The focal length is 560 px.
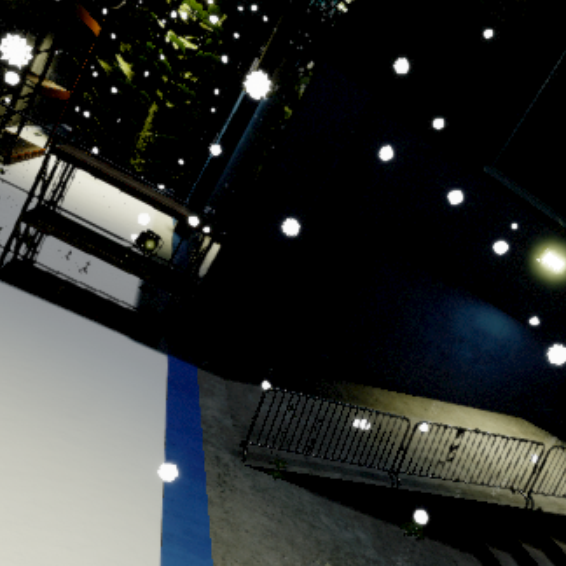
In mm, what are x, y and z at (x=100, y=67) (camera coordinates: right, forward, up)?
(-7672, 24740, 8961)

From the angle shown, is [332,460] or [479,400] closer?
[332,460]

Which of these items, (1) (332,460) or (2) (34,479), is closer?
(2) (34,479)

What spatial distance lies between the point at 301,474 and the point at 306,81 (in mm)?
5899

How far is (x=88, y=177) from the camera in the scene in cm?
2005

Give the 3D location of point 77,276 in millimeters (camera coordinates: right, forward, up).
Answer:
(-3652, 10123, 61)

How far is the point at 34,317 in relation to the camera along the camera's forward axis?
25.3ft

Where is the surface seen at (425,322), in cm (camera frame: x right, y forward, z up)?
(276, 1069, -80)

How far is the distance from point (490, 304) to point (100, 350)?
23.9 feet

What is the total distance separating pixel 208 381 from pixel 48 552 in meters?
4.68

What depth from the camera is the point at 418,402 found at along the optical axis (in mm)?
10799

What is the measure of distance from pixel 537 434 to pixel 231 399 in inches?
262

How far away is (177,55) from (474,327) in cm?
1672

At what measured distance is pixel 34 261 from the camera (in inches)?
369

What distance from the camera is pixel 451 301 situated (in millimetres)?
10670

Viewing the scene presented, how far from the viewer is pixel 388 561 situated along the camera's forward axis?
647cm

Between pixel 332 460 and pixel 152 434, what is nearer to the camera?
pixel 152 434

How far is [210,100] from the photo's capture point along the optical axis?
102ft

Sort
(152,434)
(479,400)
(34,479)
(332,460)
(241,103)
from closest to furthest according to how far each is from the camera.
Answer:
(34,479) → (152,434) → (332,460) → (479,400) → (241,103)

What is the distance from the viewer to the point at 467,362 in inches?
437

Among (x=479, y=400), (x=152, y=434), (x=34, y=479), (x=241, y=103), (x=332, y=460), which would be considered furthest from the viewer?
(x=241, y=103)

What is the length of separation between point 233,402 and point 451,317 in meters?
4.82

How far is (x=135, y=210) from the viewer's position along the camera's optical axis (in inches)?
749
